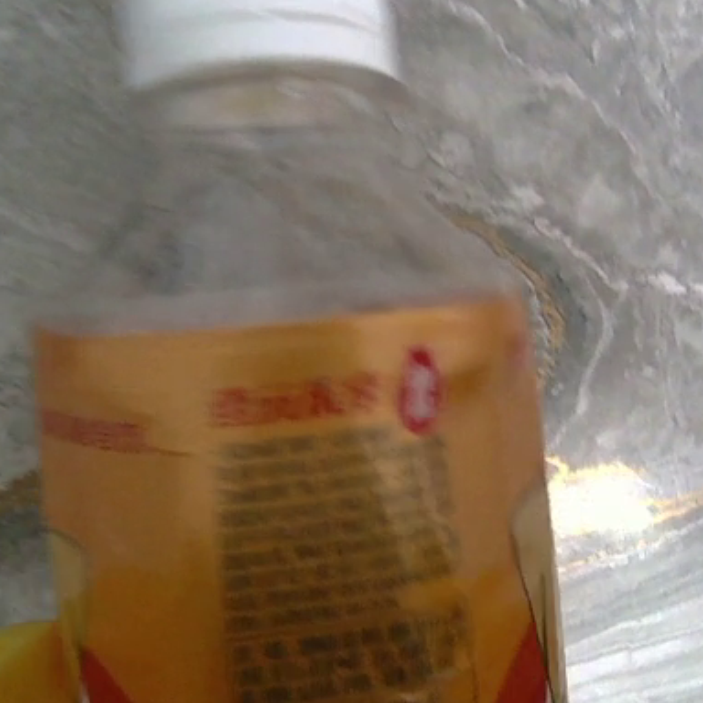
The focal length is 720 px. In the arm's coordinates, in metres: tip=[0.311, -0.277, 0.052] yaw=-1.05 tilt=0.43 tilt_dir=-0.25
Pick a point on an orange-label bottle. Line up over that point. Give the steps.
Orange-label bottle: pixel (299, 511)
Spot straight below the gripper: (409, 659)
Offset right in the image ≈ -0.017 m
Offset up in the image ≈ 0.029 m
Image right, in the arm's axes = (cos(yaw), sin(yaw)) = (cos(-1.05), sin(-1.05)) = (0.498, -0.867)
Image up, in the arm's axes = (-sin(yaw), cos(yaw)) = (0.867, 0.498)
Move = offset right · image right + offset up · image up = -0.017 · (0.498, -0.867) + 0.029 · (0.867, 0.498) = (0.017, 0.029) m
Target = tip + move = (0.311, -0.277) + (0.017, 0.029) = (0.328, -0.248) m
Length of the move = √(0.017² + 0.029²) = 0.034 m
Lined up already (within 0.02 m)? 0.034 ≥ 0.02, so no
